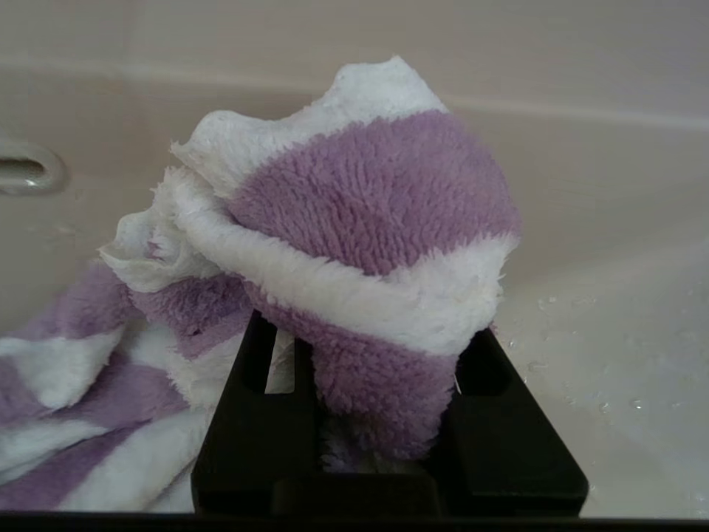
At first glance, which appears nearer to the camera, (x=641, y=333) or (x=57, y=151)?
(x=57, y=151)

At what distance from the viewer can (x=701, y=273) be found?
0.215 m

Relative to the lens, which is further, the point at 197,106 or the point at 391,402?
the point at 197,106

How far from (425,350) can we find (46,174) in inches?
5.53

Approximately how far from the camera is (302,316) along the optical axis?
3.66 inches

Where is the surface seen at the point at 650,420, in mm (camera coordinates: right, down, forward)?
(126, 67, 217)

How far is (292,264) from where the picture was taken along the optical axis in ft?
0.298

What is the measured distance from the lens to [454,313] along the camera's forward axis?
9.3 cm

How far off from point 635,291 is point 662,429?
60 mm

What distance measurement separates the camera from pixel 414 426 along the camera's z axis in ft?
0.288

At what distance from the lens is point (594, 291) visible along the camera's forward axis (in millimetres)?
232

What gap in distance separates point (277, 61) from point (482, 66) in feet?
0.259

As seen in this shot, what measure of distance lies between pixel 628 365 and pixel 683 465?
0.047 metres

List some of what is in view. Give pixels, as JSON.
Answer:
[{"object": "purple-and-white striped towel", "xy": [371, 199]}]

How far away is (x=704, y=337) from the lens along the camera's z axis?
214 mm

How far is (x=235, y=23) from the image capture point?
170mm

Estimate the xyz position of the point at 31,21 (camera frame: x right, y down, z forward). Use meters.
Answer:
(-0.105, -0.080, 0.148)
